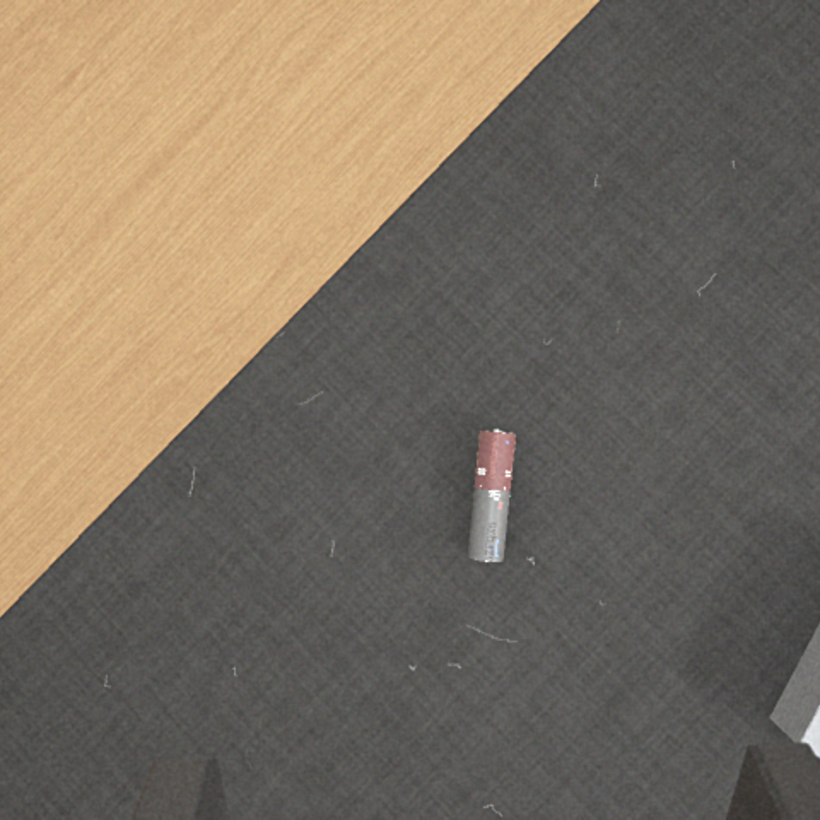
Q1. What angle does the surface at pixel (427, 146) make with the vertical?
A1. 90°

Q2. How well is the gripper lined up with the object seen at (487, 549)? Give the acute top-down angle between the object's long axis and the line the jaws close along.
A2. 83°

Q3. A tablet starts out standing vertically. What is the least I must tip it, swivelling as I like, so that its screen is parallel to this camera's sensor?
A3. 84°

